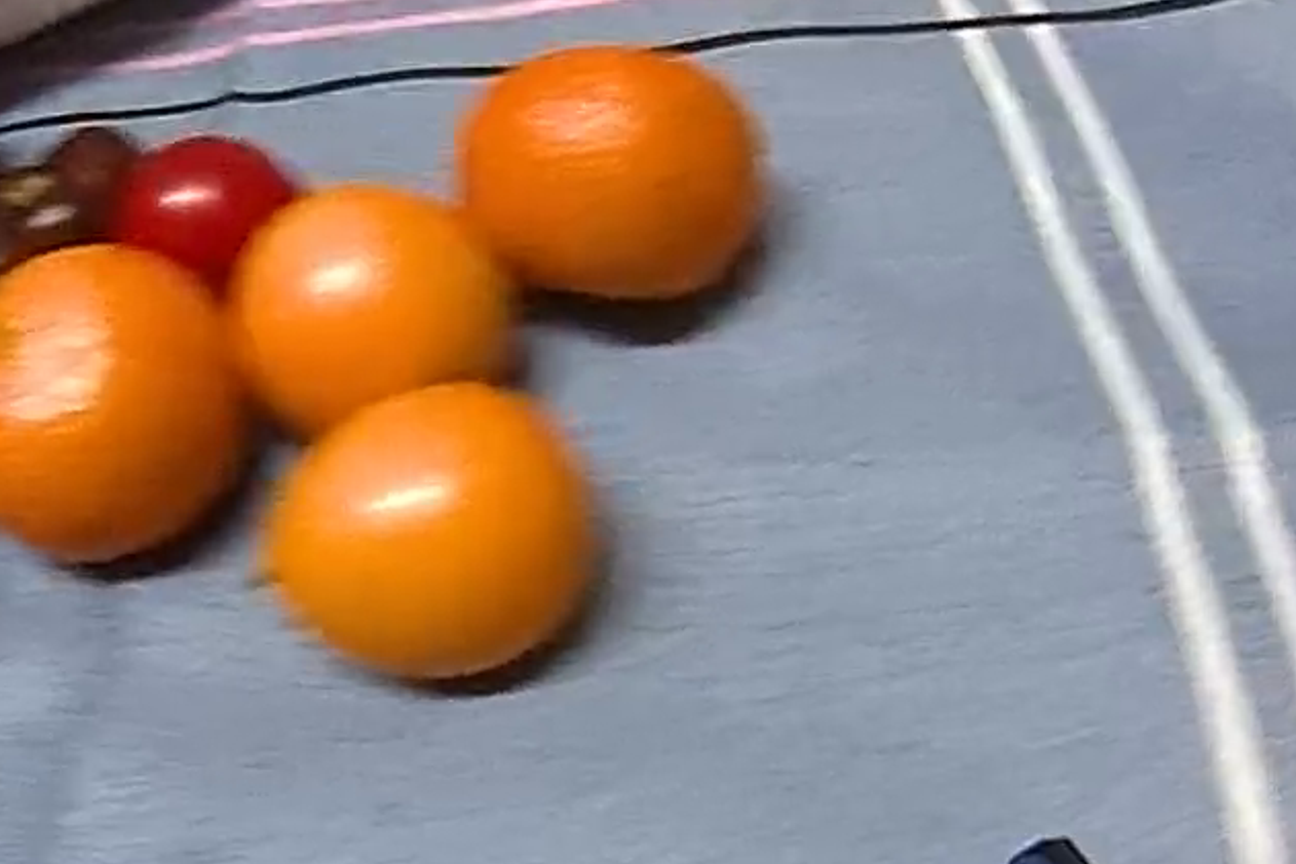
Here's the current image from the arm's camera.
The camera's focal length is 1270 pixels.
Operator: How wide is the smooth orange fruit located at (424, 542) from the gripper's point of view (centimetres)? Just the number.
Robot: 3.8
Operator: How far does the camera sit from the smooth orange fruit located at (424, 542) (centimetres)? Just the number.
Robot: 14.2
